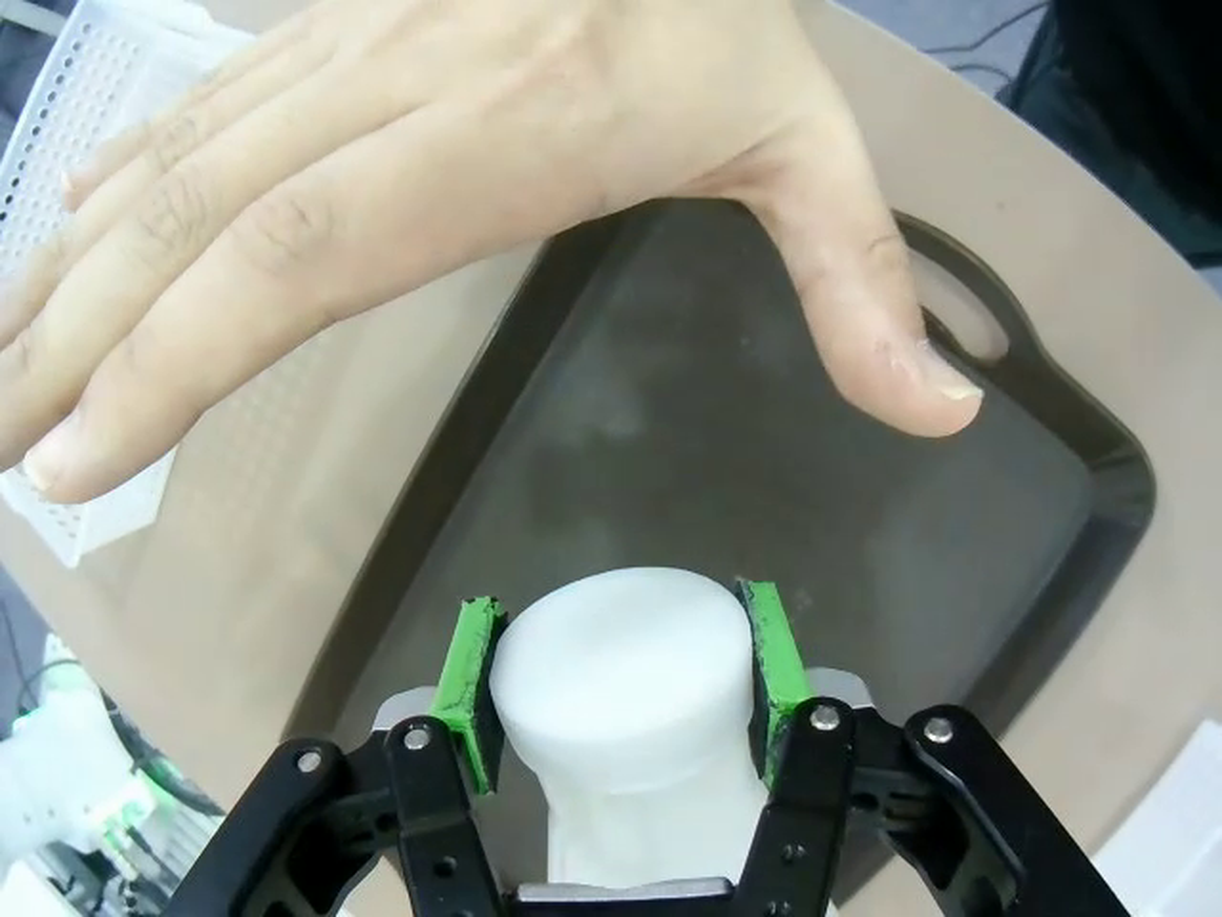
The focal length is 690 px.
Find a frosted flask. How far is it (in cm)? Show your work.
Location: (621, 673)
Edge pixels: (511, 739), (749, 718)
Size in pixels = sqrt((749 - 511)**2 + (739 - 718)**2) = 239 px
Physical size ~ 4.7 cm
Depth = focal length * physical size / size in pixels = 690 * 4.7 / 239 = 13.6 cm
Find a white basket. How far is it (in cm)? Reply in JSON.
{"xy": [125, 58], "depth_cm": 30.8}
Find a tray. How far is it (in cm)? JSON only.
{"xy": [646, 415], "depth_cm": 30.0}
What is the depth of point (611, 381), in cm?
30.0
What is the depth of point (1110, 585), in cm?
24.4
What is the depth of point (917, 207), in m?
0.27
